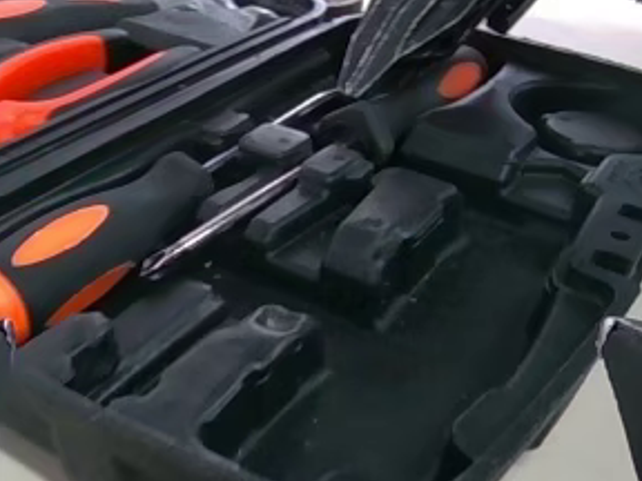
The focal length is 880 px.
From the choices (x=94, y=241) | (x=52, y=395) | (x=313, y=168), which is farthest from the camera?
(x=313, y=168)

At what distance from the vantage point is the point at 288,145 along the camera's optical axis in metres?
0.250

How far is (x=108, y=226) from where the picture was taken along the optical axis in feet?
0.670

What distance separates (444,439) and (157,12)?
0.228m

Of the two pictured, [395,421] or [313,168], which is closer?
[395,421]

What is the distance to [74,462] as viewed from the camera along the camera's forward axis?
157 mm

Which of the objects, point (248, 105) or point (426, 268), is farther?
point (248, 105)

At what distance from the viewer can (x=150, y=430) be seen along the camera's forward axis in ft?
0.486

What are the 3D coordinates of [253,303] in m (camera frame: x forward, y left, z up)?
(0.210, 0.017, -0.015)

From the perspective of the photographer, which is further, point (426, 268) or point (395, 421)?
point (426, 268)

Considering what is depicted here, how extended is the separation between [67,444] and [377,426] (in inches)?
2.46

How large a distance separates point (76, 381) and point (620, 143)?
0.634 feet

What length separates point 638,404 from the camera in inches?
3.88

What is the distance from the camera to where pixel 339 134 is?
268 millimetres

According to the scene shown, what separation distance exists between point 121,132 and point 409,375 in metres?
0.107

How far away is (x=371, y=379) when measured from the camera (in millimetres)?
187

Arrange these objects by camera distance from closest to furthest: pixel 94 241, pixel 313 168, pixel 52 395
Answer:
pixel 52 395 → pixel 94 241 → pixel 313 168

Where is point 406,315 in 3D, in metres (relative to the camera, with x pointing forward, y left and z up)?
(0.210, -0.020, -0.018)

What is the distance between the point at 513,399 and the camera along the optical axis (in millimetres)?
165

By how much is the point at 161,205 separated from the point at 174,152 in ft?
0.081

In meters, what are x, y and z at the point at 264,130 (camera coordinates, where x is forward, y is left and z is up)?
(0.259, 0.017, 0.032)

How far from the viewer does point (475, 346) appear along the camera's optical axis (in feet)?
0.662

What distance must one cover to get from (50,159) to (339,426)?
0.351 ft
